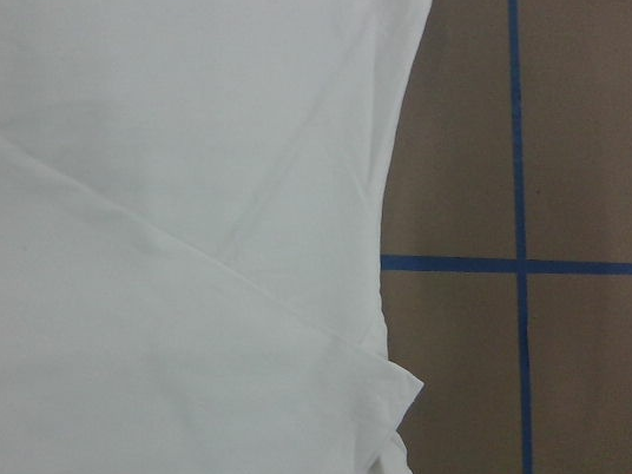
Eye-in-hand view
Query: At what distance from the camera does the surface at (184, 473) appear? In cm, please.
Result: 28.6 centimeters.
Query: distance from camera to the surface at (230, 297)? In cm, please.
Result: 30.4 centimeters.
Query: Would the surface at (374, 5) be farther from the viewpoint than the surface at (598, 271)? Yes or no?
Result: No.
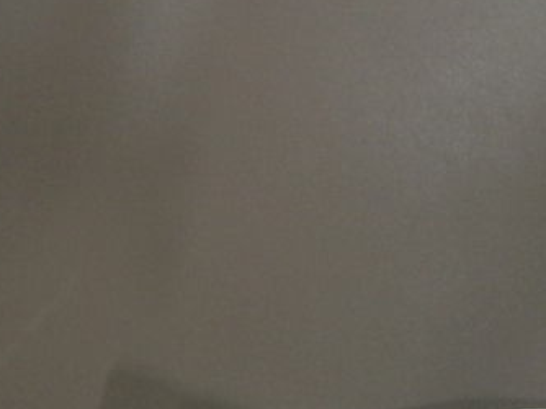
Query: At what distance from the camera does the surface at (445, 89) appear? In cm, please.
Result: 33.6 centimeters.
Query: distance from camera to the surface at (31, 190)? In cm, please.
Result: 27.5 centimeters.
Query: Would the surface at (152, 292) be farther from the viewpoint than the surface at (303, 51)? Yes or no?
Result: No.
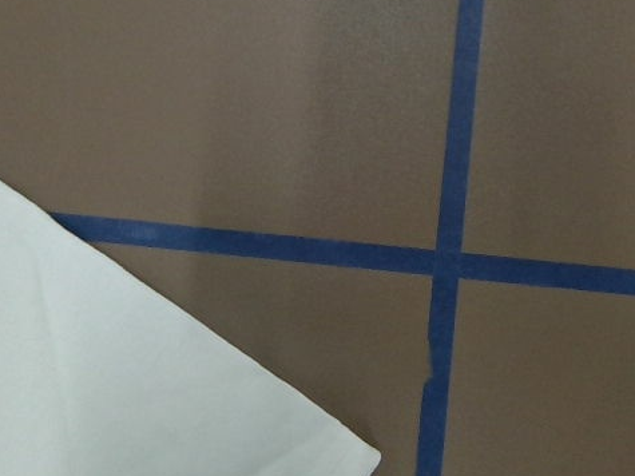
Query: At what distance from the camera does the surface at (138, 359) appear? In cm, please.
Result: 24.3 centimeters.
Query: distance from camera to the surface at (282, 350)? In cm, please.
Result: 24.0 centimeters.
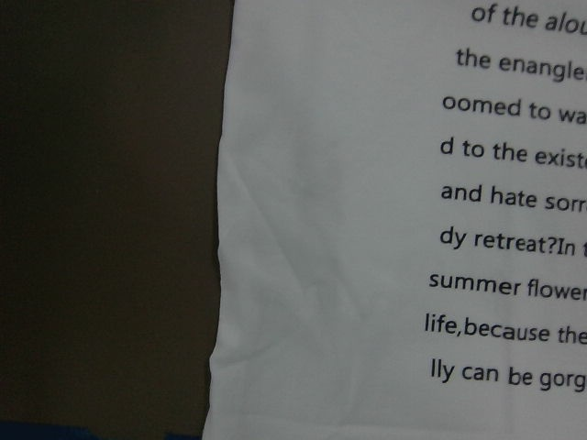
Query: At what distance from the camera does the surface at (534, 386) appear? In cm, please.
Result: 21.0 centimeters.
Query: distance from camera to the surface at (328, 154)? In cm, please.
Result: 20.4 centimeters.
